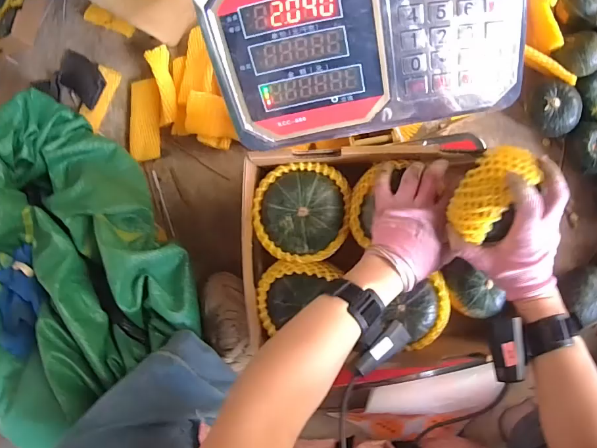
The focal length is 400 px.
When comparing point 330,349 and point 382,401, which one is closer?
point 330,349

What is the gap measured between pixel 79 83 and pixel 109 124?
4.28 inches

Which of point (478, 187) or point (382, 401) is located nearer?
point (478, 187)

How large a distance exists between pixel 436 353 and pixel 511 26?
381 millimetres

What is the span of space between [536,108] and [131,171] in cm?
65.9

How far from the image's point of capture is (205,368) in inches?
19.57

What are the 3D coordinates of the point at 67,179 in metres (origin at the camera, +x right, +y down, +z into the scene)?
(-0.401, -0.065, 0.605)

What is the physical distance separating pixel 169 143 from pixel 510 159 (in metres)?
0.55

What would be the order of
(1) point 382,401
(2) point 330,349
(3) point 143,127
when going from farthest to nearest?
(3) point 143,127 > (1) point 382,401 > (2) point 330,349

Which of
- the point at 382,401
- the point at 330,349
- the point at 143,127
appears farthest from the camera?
the point at 143,127

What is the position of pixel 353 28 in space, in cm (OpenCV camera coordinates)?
(3.4, -13.5, 25.5)

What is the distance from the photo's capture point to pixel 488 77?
275 millimetres

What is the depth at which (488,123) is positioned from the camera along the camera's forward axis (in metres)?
0.59

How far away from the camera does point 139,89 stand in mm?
662

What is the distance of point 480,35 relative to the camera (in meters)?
0.25

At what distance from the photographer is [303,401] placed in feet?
1.05

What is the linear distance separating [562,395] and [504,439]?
28.5 centimetres

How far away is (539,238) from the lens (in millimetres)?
335

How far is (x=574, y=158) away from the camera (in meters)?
0.54

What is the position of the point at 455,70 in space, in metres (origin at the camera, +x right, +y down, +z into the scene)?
(0.115, -0.117, 0.273)

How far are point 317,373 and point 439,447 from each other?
0.34 metres

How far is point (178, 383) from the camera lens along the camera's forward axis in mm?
468
